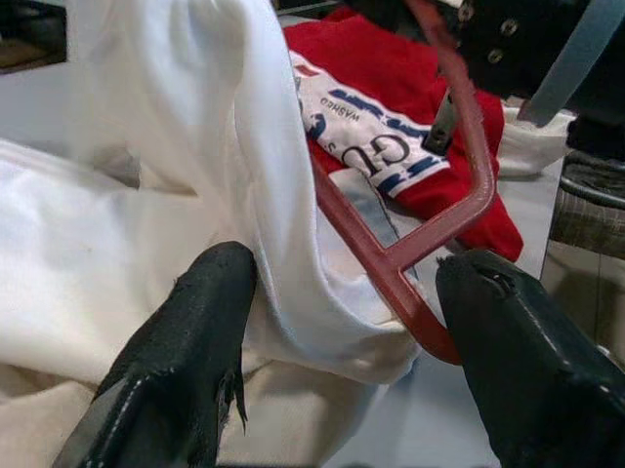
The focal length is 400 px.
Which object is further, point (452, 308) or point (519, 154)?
point (519, 154)

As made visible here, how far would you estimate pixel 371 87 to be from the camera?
0.387 meters

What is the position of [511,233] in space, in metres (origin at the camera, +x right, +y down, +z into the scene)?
(0.139, 0.001, 0.283)

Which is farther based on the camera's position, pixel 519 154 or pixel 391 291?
pixel 519 154

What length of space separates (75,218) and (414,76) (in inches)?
12.51

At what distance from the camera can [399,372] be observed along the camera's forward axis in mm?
110

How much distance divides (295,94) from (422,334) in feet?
0.208

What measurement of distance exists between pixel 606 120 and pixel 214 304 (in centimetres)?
14.5

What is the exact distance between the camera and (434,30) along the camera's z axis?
0.144 metres

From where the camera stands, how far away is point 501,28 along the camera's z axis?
131mm

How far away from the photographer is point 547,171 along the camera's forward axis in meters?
0.395

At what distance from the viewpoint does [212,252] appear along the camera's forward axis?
0.085 meters

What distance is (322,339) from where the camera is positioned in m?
0.097

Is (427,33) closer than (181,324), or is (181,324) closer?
(181,324)

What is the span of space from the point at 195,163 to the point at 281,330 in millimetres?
54

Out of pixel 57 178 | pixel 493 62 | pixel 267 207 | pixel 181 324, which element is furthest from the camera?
pixel 57 178

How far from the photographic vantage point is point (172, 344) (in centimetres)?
6.1

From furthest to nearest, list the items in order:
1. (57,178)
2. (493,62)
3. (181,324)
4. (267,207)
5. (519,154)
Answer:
(519,154) → (57,178) → (493,62) → (267,207) → (181,324)

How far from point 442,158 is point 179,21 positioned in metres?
0.267

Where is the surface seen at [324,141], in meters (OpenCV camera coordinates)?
(0.008, -0.085, 0.370)

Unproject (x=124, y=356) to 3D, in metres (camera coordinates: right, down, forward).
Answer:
(-0.030, 0.019, 0.062)

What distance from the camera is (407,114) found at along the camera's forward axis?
1.223ft
